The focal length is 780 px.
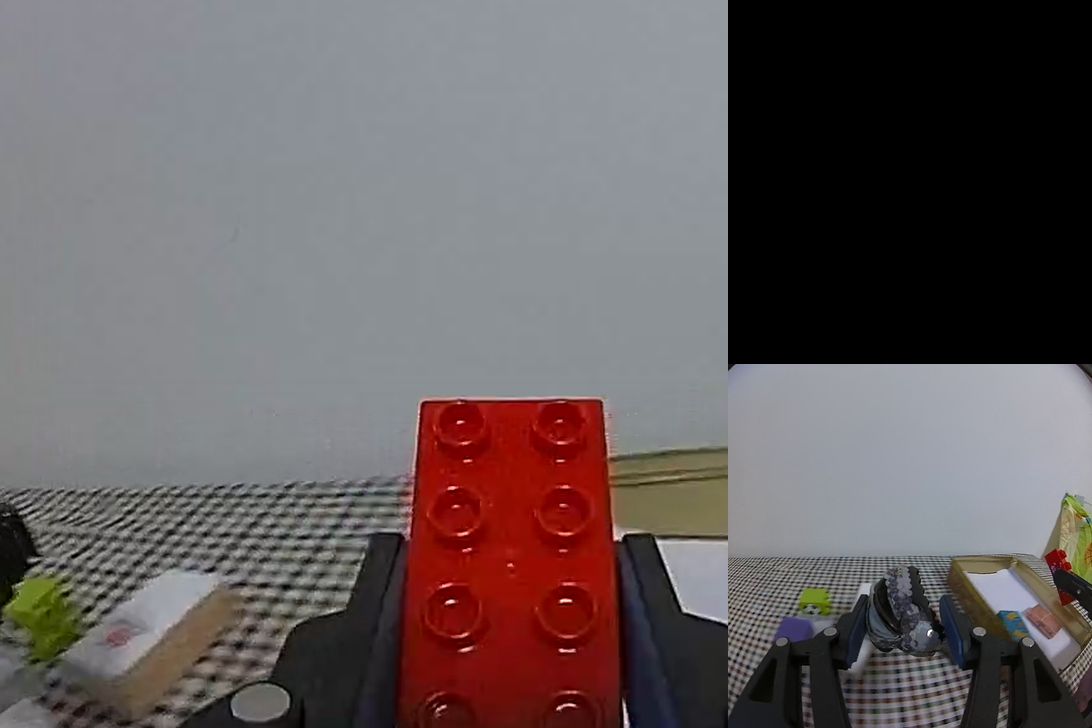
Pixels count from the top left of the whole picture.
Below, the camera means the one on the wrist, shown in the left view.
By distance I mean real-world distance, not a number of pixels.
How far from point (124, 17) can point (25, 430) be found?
0.844 ft

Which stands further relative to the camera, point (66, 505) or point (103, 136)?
point (66, 505)

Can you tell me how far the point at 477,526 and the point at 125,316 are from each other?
1.148 feet

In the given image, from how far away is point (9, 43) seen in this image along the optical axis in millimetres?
386

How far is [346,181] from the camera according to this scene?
0.367 metres

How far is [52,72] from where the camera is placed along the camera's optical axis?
15.19 inches

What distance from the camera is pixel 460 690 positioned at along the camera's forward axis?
0.099 m

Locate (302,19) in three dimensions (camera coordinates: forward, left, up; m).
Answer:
(0.344, 0.034, 0.160)

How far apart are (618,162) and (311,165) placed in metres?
0.144

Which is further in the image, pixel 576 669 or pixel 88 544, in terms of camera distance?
pixel 88 544

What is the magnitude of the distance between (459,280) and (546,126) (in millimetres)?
83

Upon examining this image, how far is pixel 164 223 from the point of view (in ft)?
1.309

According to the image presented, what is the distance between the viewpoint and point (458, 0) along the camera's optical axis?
1.060 ft

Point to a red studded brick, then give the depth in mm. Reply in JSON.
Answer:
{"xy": [512, 586], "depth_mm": 107}

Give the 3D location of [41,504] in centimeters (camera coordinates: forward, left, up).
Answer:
(49.2, 22.0, -9.3)

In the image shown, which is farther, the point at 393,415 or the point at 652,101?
the point at 393,415

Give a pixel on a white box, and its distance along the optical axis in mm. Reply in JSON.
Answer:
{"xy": [158, 624], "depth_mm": 313}

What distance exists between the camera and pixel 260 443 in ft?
1.401

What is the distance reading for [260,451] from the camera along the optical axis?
0.429 m
